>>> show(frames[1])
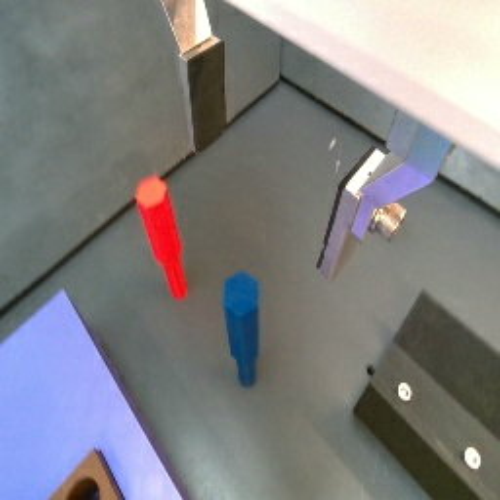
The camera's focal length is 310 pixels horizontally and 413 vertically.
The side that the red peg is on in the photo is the left.
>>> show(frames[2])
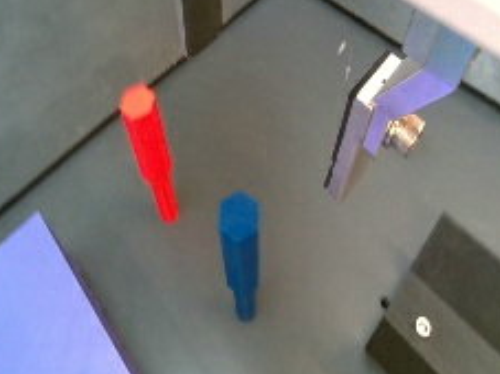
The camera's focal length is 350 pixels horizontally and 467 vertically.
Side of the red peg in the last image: left.
